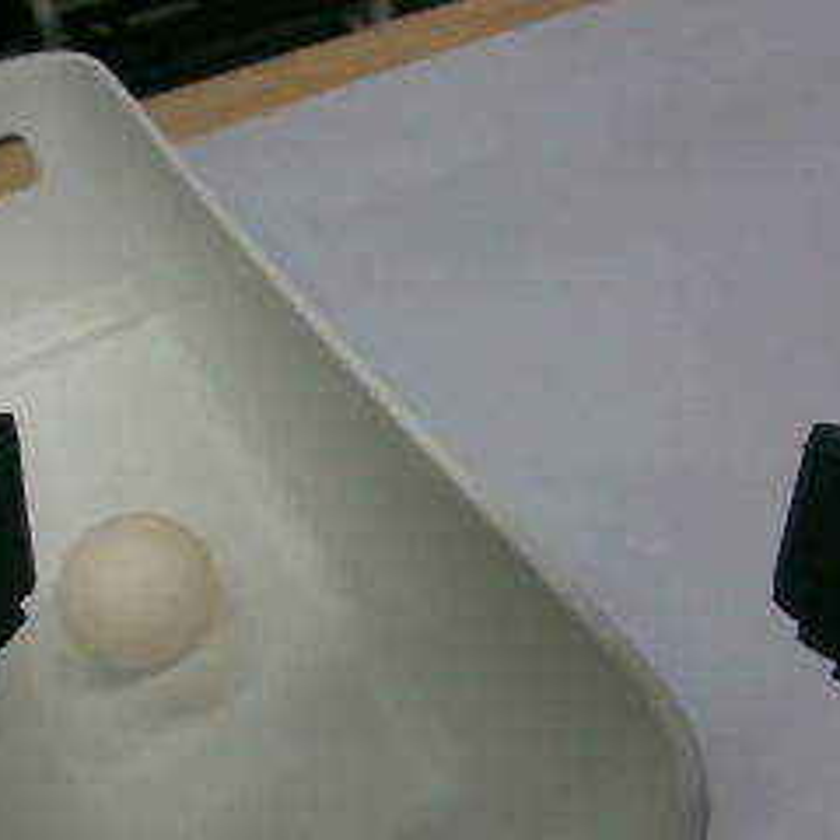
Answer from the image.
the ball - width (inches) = 1.5
